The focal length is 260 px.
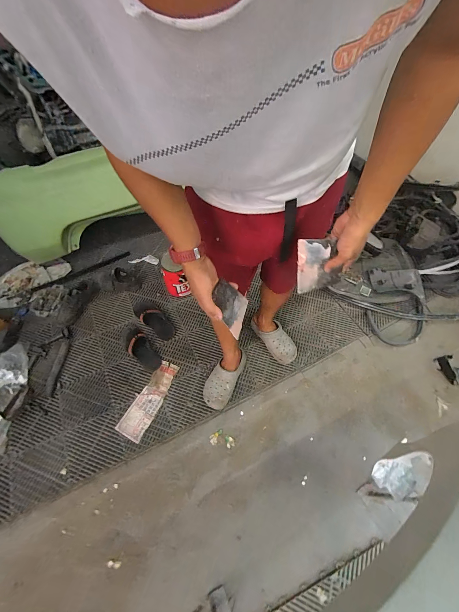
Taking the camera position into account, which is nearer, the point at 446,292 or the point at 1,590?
the point at 1,590

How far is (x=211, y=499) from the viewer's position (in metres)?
0.907

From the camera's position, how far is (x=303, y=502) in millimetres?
914

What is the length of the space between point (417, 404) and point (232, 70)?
4.423 ft

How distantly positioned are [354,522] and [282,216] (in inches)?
40.82

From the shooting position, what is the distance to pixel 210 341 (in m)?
1.238

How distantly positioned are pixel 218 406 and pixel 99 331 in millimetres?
701

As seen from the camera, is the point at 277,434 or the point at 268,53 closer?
the point at 268,53

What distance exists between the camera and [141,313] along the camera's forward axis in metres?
1.278

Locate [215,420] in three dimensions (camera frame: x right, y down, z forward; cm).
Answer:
(-5.9, 46.6, 104.7)

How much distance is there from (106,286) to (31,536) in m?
1.034

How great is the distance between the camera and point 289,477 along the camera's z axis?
3.136ft

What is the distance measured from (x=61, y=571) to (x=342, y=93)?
1356 millimetres

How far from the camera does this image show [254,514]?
88.2cm

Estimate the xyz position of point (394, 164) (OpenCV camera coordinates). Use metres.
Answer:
(0.257, -0.220, 0.399)

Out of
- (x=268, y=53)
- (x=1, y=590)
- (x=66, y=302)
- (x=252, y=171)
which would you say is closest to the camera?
(x=268, y=53)

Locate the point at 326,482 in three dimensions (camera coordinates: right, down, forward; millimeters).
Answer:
(360, 658, 953)

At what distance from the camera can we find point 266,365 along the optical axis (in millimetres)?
1173

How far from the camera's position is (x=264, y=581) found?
78.6 centimetres

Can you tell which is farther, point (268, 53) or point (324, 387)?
point (324, 387)

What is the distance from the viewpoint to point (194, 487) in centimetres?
92.3

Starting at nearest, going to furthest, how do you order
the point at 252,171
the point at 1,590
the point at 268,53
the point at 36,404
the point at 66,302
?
the point at 268,53 < the point at 252,171 < the point at 1,590 < the point at 36,404 < the point at 66,302

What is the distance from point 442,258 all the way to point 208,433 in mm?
1558
